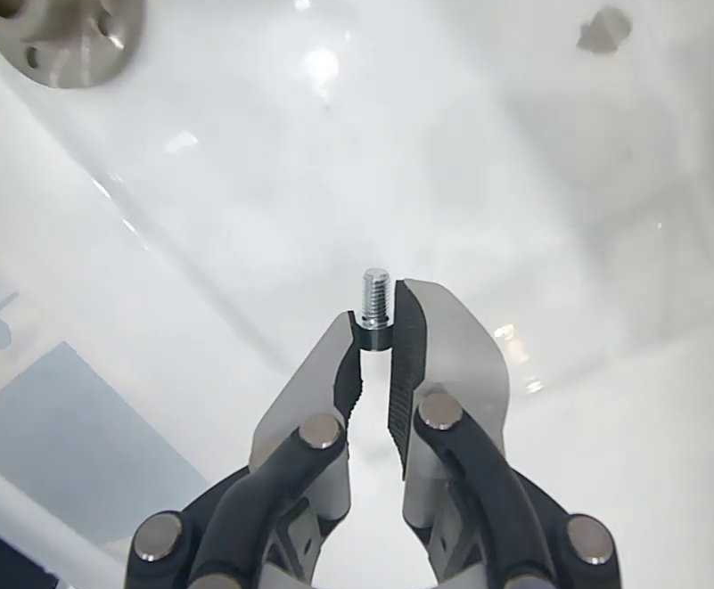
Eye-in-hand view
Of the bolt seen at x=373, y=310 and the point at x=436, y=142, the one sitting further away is the point at x=436, y=142.
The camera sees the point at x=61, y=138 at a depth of seventeen centimetres.
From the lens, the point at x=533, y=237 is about fifteen centimetres away.
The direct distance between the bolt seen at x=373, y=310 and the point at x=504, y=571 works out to seven centimetres.
